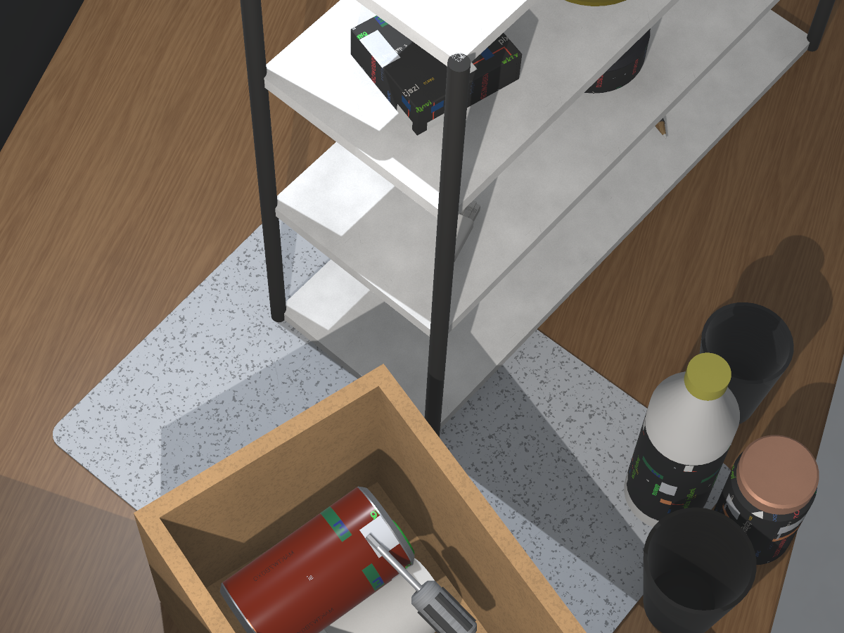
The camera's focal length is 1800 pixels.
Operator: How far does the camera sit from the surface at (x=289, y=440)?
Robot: Approximately 1.23 metres.
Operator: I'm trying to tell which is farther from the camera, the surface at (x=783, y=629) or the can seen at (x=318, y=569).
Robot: The surface at (x=783, y=629).
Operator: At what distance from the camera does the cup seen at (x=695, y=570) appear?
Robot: Approximately 1.36 metres.
